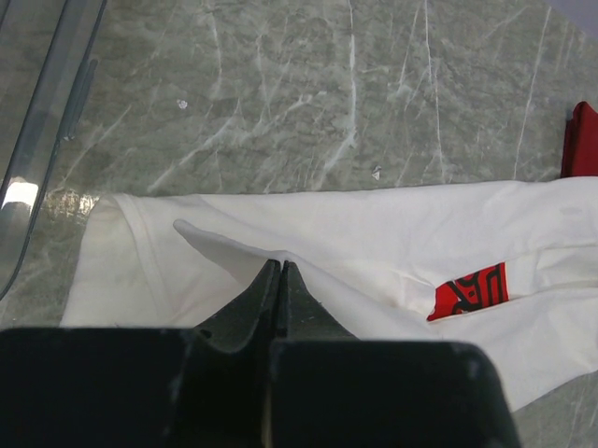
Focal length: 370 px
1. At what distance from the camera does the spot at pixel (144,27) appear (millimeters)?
~245 mm
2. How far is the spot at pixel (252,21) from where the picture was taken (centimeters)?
~28.3 cm
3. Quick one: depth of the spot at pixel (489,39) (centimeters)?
~42.3 cm
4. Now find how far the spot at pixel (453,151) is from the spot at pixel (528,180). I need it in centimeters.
~13.8 cm
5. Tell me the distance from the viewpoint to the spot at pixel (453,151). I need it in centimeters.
~38.6 cm
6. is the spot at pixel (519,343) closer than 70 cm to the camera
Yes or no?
Yes
